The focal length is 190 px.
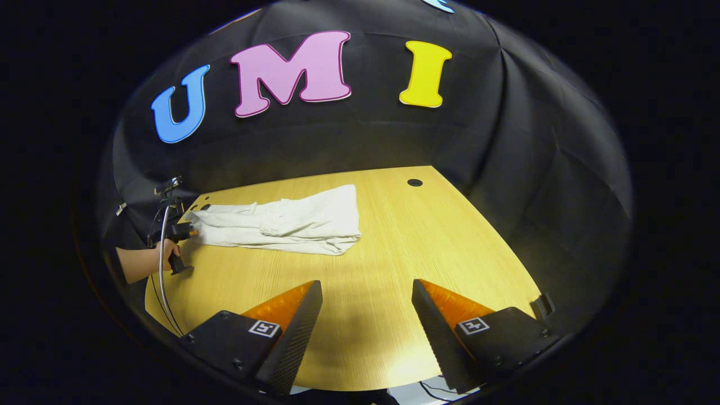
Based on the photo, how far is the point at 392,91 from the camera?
0.444 m

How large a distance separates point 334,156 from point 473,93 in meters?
0.610

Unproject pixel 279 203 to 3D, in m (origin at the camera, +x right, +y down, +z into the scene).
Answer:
(-0.257, -0.014, 0.530)

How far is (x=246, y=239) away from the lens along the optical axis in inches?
15.94

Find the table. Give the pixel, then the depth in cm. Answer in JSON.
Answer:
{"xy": [394, 264], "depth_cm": 35.6}

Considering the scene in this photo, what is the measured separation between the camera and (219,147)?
0.470m

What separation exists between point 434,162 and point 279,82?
0.675 meters

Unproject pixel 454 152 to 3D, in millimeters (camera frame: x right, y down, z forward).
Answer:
(391, -262, 652)

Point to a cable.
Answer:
(161,266)

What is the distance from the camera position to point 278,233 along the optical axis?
0.405m

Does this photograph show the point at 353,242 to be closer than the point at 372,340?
No

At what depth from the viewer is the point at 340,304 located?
284 millimetres

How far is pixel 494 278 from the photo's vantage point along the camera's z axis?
0.285 m

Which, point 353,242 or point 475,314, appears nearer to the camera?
point 475,314

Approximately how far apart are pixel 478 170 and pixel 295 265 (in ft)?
2.697

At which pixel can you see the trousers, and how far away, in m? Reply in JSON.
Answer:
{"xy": [287, 221], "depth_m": 0.432}

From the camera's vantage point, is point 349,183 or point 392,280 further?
point 349,183

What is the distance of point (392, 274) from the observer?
334 mm

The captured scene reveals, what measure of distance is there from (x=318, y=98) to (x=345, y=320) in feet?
2.038

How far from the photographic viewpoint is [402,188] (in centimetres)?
59.9
